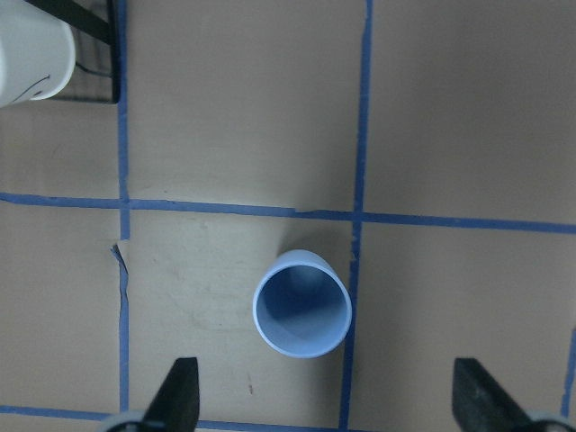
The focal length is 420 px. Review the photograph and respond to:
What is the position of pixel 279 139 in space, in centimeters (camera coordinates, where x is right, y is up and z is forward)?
(-1.0, 6.8, 36.5)

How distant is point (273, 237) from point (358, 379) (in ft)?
0.517

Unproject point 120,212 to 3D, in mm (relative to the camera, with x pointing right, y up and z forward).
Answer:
(-154, 4, 378)

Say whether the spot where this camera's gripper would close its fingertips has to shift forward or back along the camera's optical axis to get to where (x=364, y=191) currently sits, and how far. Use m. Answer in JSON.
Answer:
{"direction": "forward", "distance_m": 0.210}

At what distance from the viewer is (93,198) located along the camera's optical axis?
37.7 cm

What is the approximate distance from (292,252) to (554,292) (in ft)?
0.789

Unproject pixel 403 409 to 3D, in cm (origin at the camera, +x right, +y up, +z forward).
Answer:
(10.7, -18.1, 39.5)

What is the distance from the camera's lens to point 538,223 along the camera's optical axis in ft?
1.214

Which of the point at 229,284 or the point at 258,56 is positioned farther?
the point at 229,284

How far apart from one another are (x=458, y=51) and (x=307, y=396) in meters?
0.337

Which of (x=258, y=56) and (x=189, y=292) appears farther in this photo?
(x=189, y=292)

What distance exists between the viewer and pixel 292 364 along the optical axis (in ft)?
1.290

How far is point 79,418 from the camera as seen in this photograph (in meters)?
0.402

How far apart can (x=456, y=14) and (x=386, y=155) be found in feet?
0.421

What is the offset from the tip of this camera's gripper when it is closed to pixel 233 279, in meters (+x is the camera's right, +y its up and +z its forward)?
(-0.065, 0.001, 0.223)

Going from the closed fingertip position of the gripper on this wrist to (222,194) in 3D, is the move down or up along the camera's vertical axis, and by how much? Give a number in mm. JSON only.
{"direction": "up", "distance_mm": 78}

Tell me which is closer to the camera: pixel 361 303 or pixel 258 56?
pixel 258 56

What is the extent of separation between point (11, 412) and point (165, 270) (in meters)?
0.212

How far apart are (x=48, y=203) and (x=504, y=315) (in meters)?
0.427

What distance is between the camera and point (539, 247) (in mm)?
372

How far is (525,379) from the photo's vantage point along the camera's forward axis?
388 mm

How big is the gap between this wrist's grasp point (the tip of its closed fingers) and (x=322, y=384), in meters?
0.256

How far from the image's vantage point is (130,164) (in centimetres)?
37.1

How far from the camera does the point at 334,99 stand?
0.358m

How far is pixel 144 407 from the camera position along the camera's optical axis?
404mm
